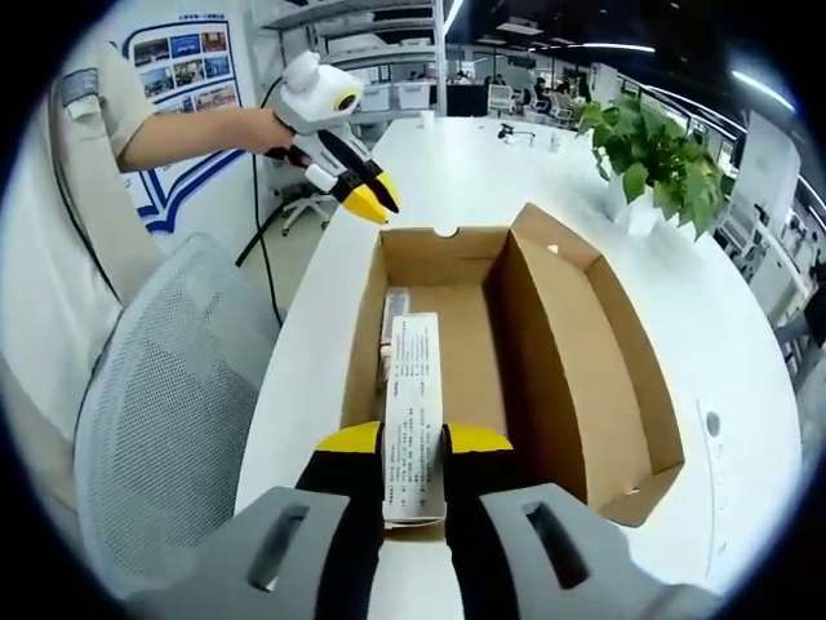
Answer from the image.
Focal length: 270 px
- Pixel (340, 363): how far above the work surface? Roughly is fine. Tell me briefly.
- Its height is 0 cm.
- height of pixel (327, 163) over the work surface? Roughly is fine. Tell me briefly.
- Its height is 18 cm.
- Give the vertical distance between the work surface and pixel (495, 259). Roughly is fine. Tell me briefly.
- Its height is 5 cm.
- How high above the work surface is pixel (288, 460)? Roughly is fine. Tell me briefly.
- Its height is 0 cm.
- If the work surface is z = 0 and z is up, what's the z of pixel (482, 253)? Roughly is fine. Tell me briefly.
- Its height is 6 cm.
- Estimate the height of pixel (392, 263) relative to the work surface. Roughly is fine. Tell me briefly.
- It's 5 cm up.
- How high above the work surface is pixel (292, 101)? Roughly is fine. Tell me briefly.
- Its height is 25 cm.
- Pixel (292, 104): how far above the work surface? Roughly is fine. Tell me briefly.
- It's 25 cm up.
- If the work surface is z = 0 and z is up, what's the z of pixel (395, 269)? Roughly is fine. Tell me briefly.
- Its height is 4 cm.
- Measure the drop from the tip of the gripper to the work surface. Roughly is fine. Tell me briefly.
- The tips are 12 cm up.
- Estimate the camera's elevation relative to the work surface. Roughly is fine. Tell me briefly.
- The camera is at 26 cm.
